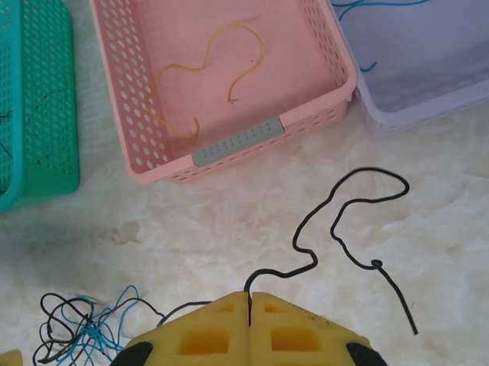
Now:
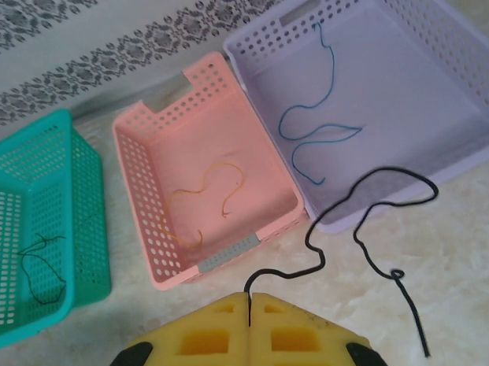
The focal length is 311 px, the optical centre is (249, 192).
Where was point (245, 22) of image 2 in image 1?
out of view
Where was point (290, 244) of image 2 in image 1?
[314, 147]
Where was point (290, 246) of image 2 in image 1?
[314, 150]
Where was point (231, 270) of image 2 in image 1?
[233, 172]
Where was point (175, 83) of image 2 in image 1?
out of view
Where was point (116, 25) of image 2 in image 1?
out of view
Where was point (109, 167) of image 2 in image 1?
[83, 29]
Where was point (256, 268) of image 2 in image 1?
[266, 173]
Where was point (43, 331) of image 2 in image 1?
out of view
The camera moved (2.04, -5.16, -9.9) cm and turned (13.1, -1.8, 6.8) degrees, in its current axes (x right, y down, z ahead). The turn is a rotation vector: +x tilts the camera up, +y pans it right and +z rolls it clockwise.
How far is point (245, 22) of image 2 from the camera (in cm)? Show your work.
Same point in image 1: out of view, so can't triangulate
Estimated depth ≈ 53.3 cm
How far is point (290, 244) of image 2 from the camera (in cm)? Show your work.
Same point in image 1: (314, 147)
Lens distortion: small
Corrected for the turn = (314, 147) rotated by (-13.1, 1.8, -6.8) degrees = (322, 210)
Shift in y = 210 - 244 = -34 px
Pixels from centre = 210 - 192 = 18 px
Depth = (focal length · move down - pixels from centre · move ahead) / shift = (311 · (-5.16) - 18 · (-9.9)) / (-34) = (-1604.76 - (-178.2)) / (-34) = -1426.56 / (-34) = 42.0 cm
